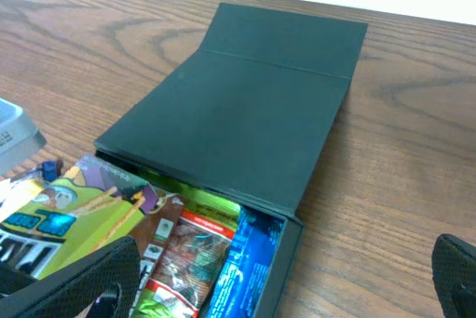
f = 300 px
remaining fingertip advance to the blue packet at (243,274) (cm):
11.8
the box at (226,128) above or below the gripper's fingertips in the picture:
above
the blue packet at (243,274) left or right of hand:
left
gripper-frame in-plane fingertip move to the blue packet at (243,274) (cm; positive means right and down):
[-3.3, 13.5]
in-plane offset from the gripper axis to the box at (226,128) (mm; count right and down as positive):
[-54, 32]
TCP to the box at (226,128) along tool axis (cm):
20.0
